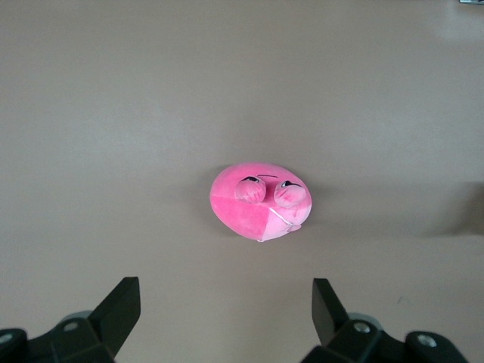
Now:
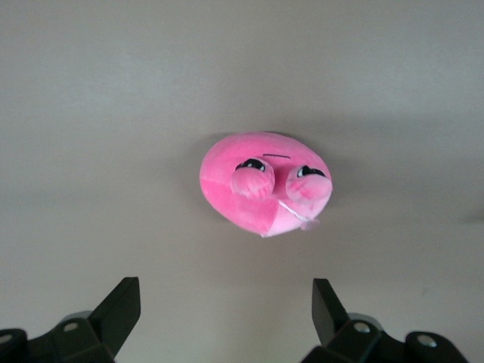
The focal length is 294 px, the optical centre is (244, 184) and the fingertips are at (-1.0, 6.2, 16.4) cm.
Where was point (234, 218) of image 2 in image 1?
[236, 225]
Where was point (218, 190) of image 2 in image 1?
[225, 203]
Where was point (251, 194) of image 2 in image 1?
[249, 197]
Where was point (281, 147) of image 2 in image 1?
[271, 170]
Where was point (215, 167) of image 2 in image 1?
[223, 186]
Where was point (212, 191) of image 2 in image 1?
[220, 205]
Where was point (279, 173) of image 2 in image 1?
[269, 187]
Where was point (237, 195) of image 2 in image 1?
[239, 201]
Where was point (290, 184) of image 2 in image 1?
[277, 192]
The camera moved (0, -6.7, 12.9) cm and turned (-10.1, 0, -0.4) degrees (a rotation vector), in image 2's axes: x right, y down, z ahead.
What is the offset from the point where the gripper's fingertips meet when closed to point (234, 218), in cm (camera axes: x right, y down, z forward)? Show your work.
In image 1: (236, 225)
Lens distortion: small
With the camera's turn undone = (236, 225) rotated by (10.1, 0, 0.4) degrees = (236, 173)
Disparity in y = 173 - 218 = -45 px
Pixels from centre = 173 - 184 = -11 px
Depth = (focal length × move down - pixels from centre × move ahead) / disparity = (294 × (-6.7) - (-11) × 12.9) / (-45) = (-1969.8 - (-141.9)) / (-45) = -1827.9 / (-45) = 40.6 cm
Right of the camera = (x - centre x) × depth / focal length = (234 - 244) × 40.6 / 294 = -1.4 cm
Down from the camera = (y - centre y) × depth / focal length = (218 - 184) × 40.6 / 294 = 4.7 cm
Offset = (right, down, depth) - fingertips = (-1.4, 4.7, 40.6) - (-1.0, 6.2, 16.4) = (-0.4, -1.5, 24.2) cm
Between the fingers? no
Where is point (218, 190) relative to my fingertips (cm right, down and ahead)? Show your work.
In image 1: (225, 203)
Lens distortion: small
With the camera's turn undone = (225, 203) rotated by (10.1, 0, 0.4) degrees = (225, 151)
Disparity in y = 151 - 190 = -39 px
Pixels from centre = 151 - 184 = -33 px
Depth = (focal length × move down - pixels from centre × move ahead) / disparity = (294 × (-6.7) - (-33) × 12.9) / (-39) = (-1969.8 - (-425.7)) / (-39) = -1544.1 / (-39) = 39.6 cm
Right of the camera = (x - centre x) × depth / focal length = (218 - 244) × 39.6 / 294 = -3.5 cm
Down from the camera = (y - centre y) × depth / focal length = (190 - 184) × 39.6 / 294 = 0.8 cm
Offset = (right, down, depth) - fingertips = (-3.5, 0.8, 39.6) - (-1.0, 6.2, 16.4) = (-2.5, -5.4, 23.2) cm
Between the fingers? no
